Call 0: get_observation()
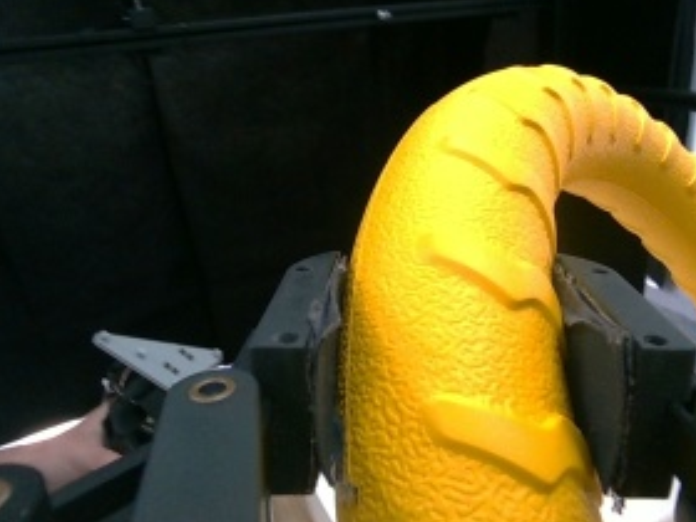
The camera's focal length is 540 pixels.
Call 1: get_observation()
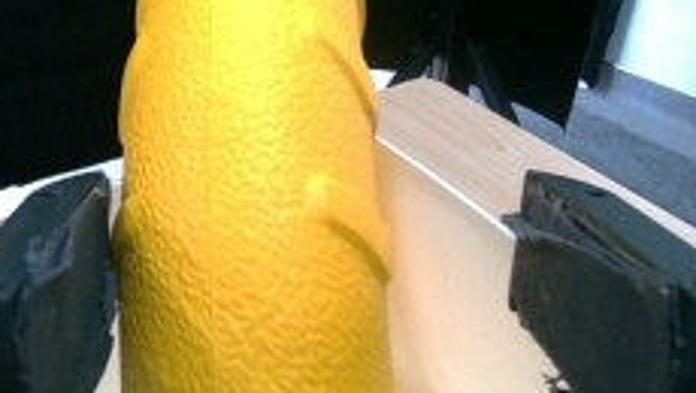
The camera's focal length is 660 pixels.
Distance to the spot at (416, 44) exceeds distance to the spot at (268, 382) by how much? 1.56 m
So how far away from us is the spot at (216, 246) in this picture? 0.09 m
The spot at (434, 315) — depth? 0.34 m
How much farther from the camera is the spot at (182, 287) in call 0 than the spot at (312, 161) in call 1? 1.34 m
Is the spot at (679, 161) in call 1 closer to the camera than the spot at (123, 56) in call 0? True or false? false
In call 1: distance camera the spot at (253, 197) 0.09 m
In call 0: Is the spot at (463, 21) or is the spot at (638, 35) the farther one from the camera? the spot at (463, 21)
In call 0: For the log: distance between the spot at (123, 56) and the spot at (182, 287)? 0.56 m
